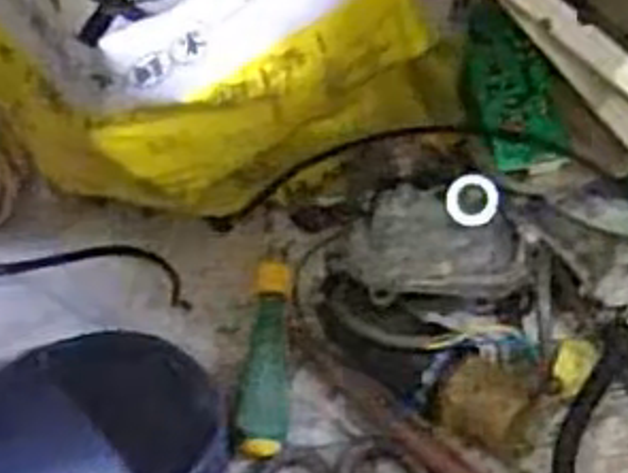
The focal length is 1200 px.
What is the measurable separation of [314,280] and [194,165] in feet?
0.378

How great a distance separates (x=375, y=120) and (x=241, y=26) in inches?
5.96

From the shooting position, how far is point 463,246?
60.8cm

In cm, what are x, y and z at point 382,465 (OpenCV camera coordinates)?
(3.4, 11.6, 60.7)

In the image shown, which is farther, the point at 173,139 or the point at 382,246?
the point at 382,246

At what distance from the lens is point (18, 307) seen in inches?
26.57

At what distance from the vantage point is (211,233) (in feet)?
2.195

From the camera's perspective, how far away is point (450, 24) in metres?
0.573

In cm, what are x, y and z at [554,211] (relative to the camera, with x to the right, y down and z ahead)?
(12.2, -1.3, 60.3)

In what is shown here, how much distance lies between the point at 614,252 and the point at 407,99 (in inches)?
5.18

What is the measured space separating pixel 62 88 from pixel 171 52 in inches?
2.19

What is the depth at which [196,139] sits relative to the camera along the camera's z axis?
0.541m

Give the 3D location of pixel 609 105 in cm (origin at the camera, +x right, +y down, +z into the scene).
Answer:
(14.0, -6.2, 56.0)

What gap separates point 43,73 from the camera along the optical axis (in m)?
0.507

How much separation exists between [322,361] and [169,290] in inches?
3.77

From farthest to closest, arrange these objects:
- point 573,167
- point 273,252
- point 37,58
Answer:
point 273,252 → point 573,167 → point 37,58

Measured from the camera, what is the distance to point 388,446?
60.9 cm

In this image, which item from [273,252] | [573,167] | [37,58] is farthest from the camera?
[273,252]

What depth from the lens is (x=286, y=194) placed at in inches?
26.03

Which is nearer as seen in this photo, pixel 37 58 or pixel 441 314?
pixel 37 58

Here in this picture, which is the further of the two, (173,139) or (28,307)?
(28,307)

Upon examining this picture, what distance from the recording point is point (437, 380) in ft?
1.920

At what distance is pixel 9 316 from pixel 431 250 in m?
0.234
